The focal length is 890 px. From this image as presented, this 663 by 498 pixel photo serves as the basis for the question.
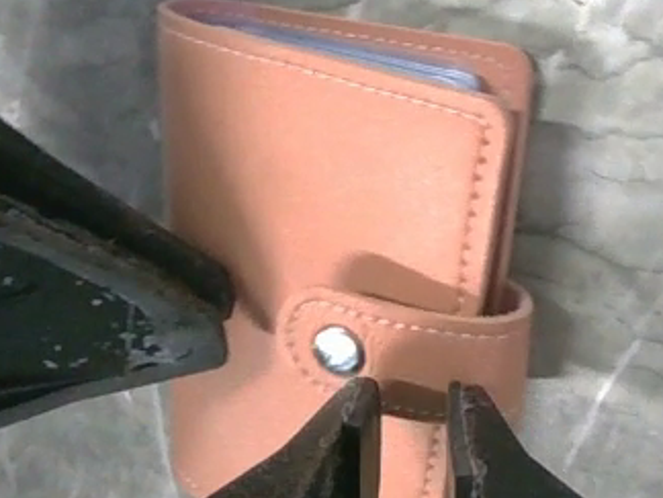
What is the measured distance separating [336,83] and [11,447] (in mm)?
188

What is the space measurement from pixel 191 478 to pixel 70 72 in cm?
9.7

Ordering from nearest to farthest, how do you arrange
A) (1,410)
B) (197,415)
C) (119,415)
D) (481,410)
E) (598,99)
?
1. (481,410)
2. (598,99)
3. (1,410)
4. (197,415)
5. (119,415)

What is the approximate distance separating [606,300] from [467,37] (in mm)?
51

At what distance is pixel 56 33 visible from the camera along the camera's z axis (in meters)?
0.215

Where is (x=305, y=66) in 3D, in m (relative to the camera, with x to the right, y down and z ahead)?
(-0.004, -0.030, 0.151)

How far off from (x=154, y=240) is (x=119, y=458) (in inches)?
3.92

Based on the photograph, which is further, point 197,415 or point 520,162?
point 197,415

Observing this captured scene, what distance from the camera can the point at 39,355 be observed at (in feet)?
0.539

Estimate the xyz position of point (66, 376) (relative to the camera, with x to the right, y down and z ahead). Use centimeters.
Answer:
(-4.7, 2.3, 16.7)

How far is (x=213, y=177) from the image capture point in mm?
175

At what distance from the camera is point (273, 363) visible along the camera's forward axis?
180mm

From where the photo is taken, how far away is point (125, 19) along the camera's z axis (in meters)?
0.201

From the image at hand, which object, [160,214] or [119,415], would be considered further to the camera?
[119,415]

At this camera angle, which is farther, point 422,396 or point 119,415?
point 119,415

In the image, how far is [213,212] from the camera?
179 millimetres

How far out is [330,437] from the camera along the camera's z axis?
11.4cm

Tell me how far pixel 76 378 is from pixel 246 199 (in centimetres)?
4.5

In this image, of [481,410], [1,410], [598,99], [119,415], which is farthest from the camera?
[119,415]

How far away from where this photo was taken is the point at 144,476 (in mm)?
247

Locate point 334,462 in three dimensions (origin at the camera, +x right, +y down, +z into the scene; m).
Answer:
(0.001, 0.026, 0.107)

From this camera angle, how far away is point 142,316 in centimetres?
16.4

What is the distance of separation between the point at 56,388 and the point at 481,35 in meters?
0.098
